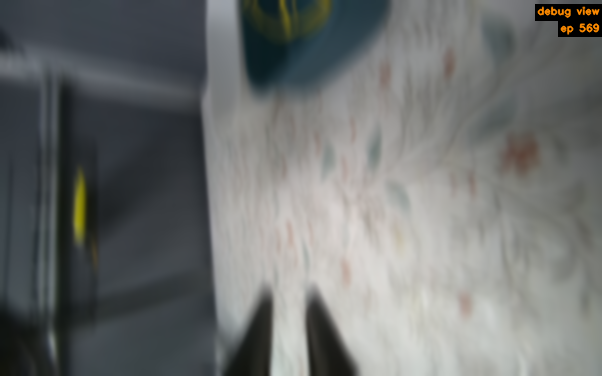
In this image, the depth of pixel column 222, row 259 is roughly 0.578 metres.
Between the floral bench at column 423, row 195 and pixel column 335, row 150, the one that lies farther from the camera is pixel column 335, row 150.
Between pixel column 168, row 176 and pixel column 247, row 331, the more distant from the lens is pixel column 168, row 176.
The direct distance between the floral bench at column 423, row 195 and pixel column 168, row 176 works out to 0.725 metres.
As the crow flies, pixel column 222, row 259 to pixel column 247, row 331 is 0.557 metres.
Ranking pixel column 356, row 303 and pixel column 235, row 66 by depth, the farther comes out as pixel column 235, row 66.
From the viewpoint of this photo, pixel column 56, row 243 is 0.511 metres away.
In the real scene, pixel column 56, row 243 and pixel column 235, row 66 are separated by 0.589 metres, point to point.
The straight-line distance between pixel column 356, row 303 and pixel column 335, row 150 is 0.150 metres.
